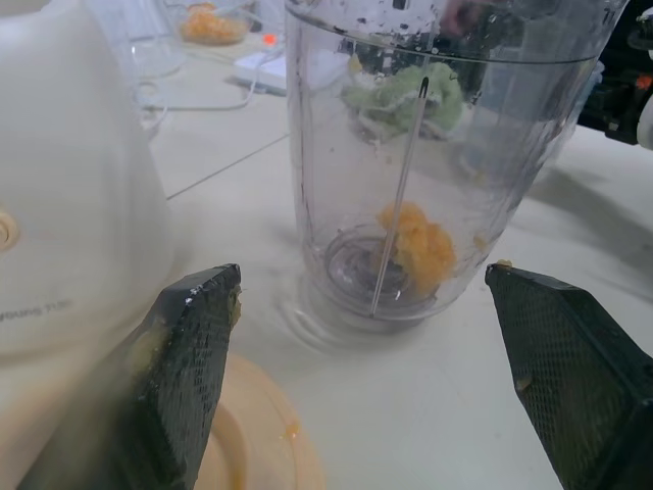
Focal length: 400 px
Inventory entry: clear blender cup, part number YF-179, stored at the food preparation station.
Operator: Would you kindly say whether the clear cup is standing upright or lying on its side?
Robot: Standing upright
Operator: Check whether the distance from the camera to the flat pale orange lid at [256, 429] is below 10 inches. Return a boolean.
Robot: true
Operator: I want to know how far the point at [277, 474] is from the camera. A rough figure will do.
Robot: 6 inches
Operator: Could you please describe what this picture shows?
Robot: Two black gripper fingers are on either side of a clear cup with a piece of orange pulpy food in it, on a white table with a white appliance and a pale orange round object nearby.
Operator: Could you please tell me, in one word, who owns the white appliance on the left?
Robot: Unknown
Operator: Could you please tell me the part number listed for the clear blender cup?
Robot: The listed part number is YF-179.
